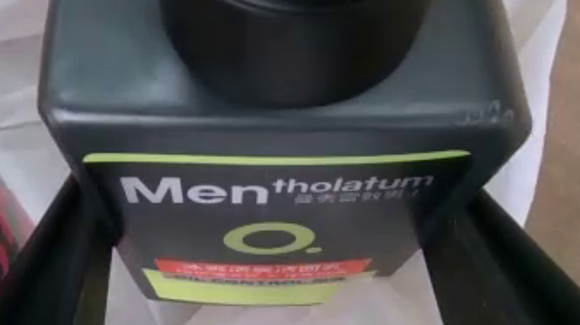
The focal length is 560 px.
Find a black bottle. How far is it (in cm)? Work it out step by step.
Position in the image: (281, 98)
Endpoints: (40, 95), (522, 95)
Span in pixels = 522 − 40 = 482 px
Physical span ≈ 6.3 cm
Depth = focal length × physical span / span in pixels = 560 × 6.3 / 482 = 7.3 cm
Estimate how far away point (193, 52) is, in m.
0.07
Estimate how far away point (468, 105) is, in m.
0.07
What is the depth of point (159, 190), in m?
0.09
